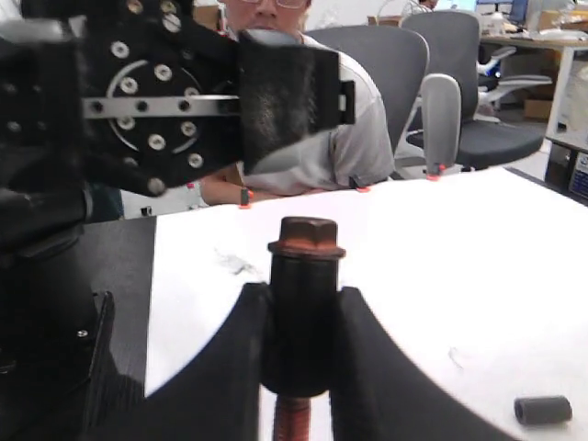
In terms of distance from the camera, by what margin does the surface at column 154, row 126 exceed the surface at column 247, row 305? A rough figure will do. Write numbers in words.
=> Seventy-two millimetres.
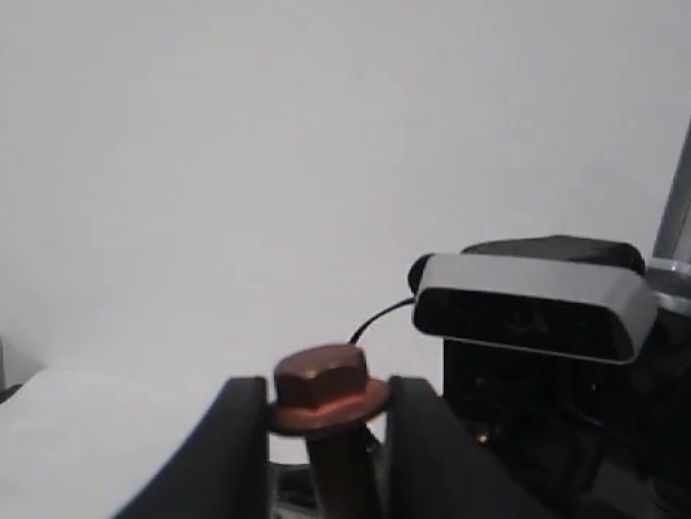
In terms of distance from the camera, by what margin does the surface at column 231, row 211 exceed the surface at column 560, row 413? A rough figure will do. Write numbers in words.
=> Five hundred forty-nine millimetres.
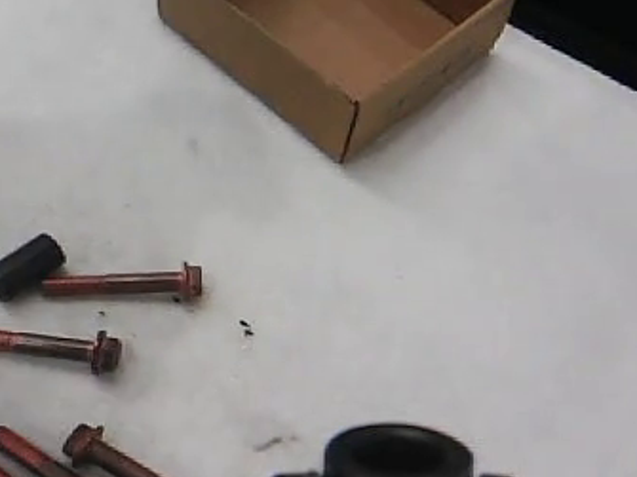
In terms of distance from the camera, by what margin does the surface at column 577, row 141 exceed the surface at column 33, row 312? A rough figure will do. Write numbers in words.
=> One hundred twenty millimetres.
